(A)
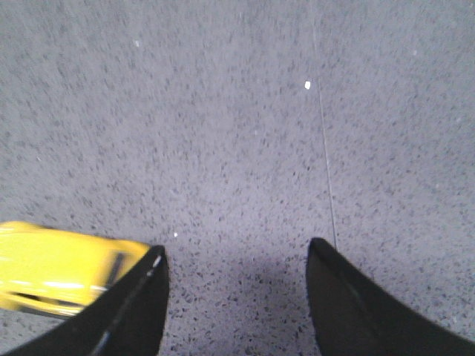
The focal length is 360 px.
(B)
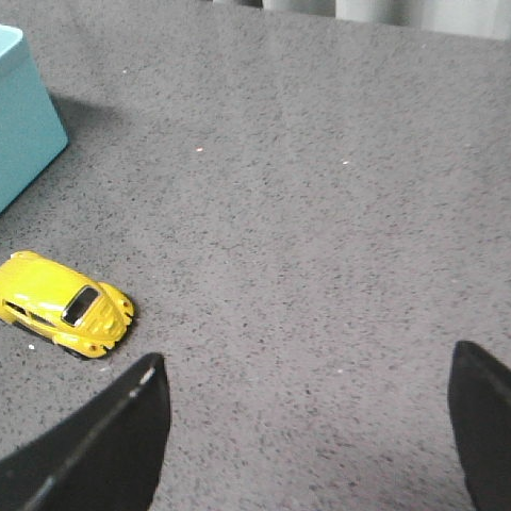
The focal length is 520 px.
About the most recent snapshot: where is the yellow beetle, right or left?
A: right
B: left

B: left

